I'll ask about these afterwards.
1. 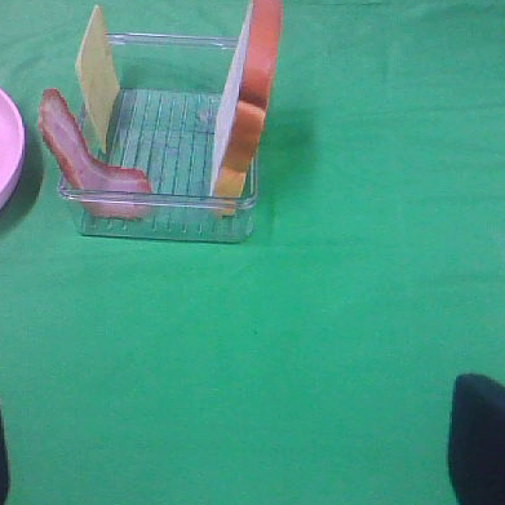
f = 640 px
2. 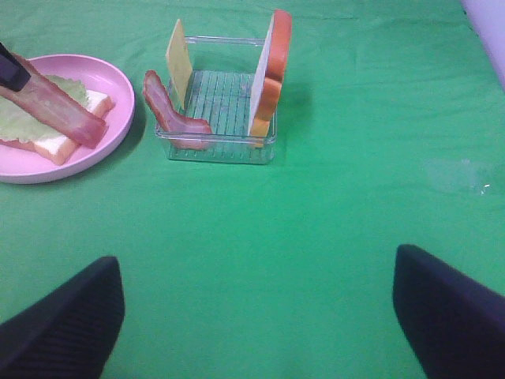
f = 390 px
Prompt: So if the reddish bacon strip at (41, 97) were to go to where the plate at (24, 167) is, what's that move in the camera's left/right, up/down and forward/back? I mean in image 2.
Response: 26 mm left; 74 mm down; 12 mm forward

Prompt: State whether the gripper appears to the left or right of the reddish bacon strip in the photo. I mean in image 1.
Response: Right

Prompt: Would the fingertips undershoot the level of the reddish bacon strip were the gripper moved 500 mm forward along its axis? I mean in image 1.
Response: No

